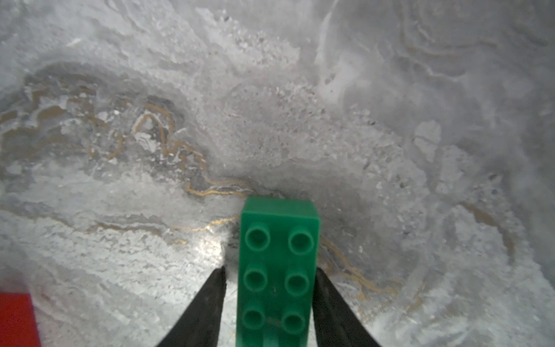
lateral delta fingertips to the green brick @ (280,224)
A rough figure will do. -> 4mm right
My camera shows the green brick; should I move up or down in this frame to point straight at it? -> up
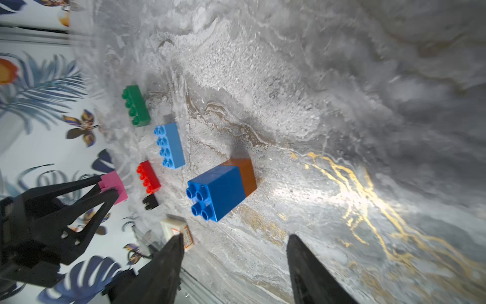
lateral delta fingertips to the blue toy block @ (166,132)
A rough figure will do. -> 101mm left
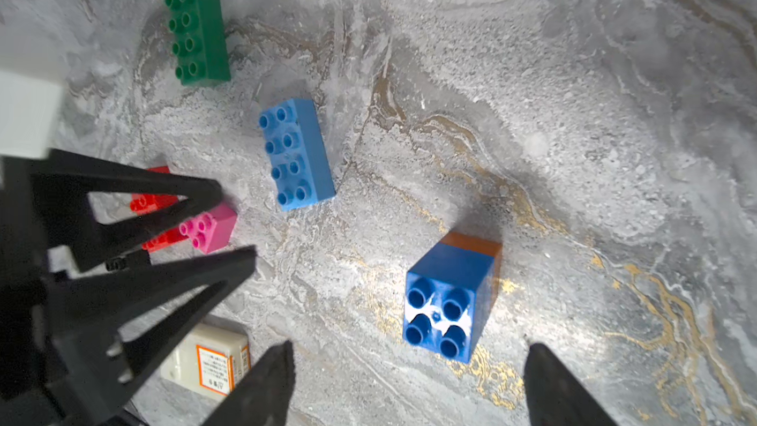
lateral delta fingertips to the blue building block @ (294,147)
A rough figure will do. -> 75mm left
